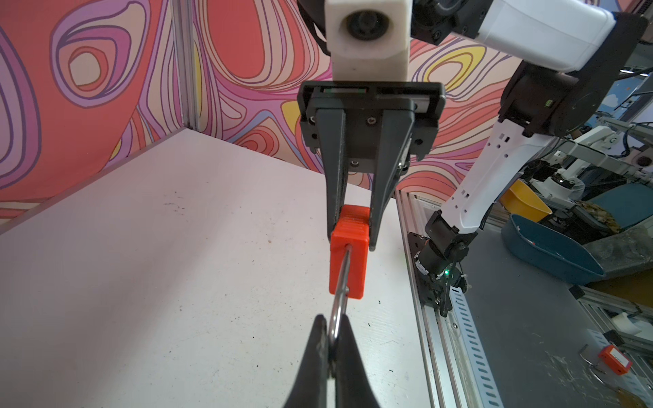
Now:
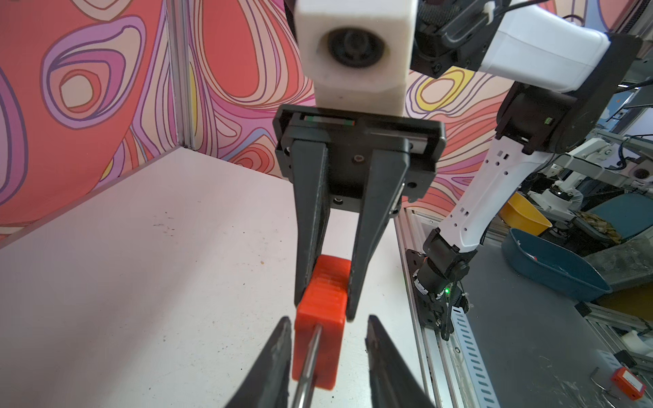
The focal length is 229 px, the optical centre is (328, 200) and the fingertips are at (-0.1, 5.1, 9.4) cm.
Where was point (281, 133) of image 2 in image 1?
[304, 106]
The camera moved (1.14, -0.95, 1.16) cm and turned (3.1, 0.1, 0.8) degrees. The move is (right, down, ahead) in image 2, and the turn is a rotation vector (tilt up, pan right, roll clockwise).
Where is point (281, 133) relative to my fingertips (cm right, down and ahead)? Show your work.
Same point in image 1: (304, 106)
Lens distortion: small
Corrected for the turn = (304, 106) rotated by (-3.1, -0.1, -0.8) degrees = (303, 120)
Shift in x = 303 - 281 = 22 px
Pixels from centre = 303 - 328 = -25 px
Depth = (focal length * move right - pixels from centre * move ahead) / shift = (229 * 1.14 - (-25) * 1.16) / 22 = (261.06 - (-29)) / 22 = 290.06 / 22 = 13.2 cm
Right of the camera ≈ -2.7 cm
Down from the camera ≈ -3.6 cm
Offset = (right, down, depth) - fingertips = (-2.7, -3.6, 13.2) - (-0.1, 5.1, 9.4) = (-2.6, -8.7, 3.8) cm
Is that point where the fingertips would close? no
